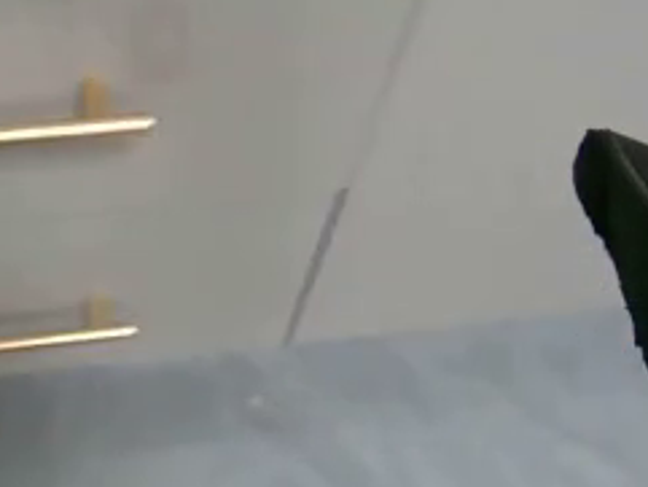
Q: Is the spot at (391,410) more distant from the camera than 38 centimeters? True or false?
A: true
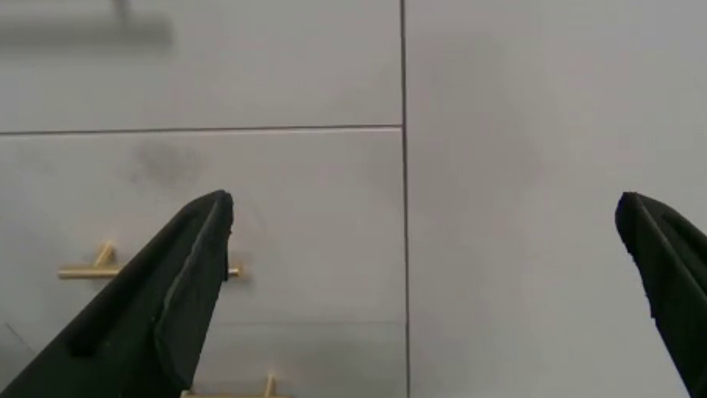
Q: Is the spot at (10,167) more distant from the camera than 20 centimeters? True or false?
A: true
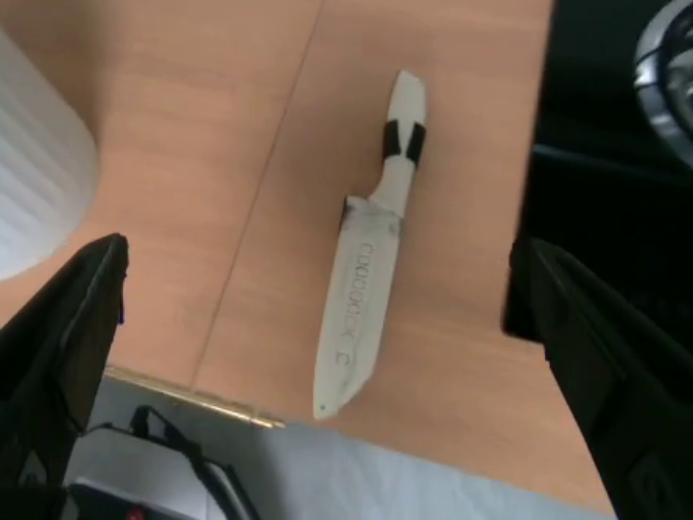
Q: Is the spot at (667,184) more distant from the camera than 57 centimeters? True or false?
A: false
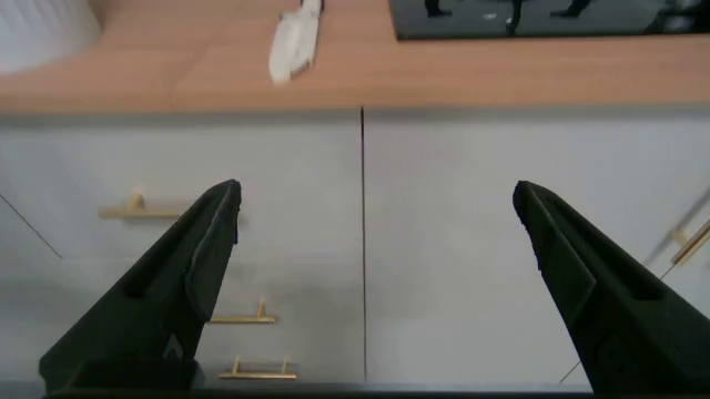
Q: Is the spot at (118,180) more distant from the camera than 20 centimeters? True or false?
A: true
